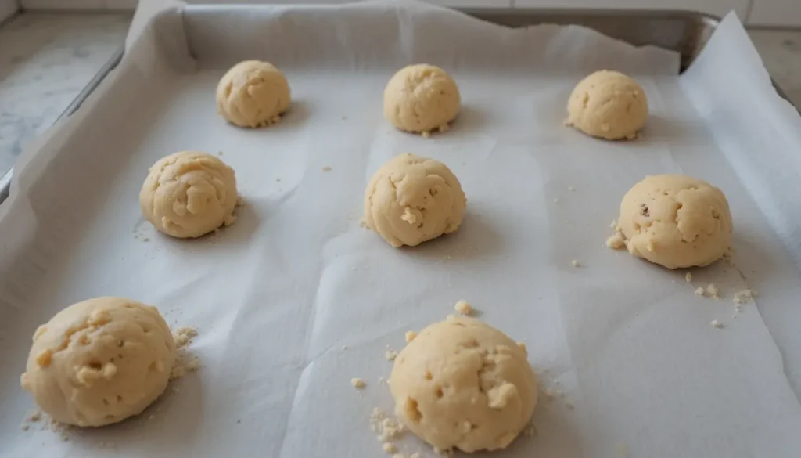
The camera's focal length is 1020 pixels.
<question>Depth reading at the dough ball with rough texture @ <100, 362>? Answer in mm.</question>
<answer>325 millimeters.</answer>
<question>Tell me if the dough ball with rough texture @ <100, 362> is wider than 100 millimeters. (Y/N)</question>
<answer>N</answer>
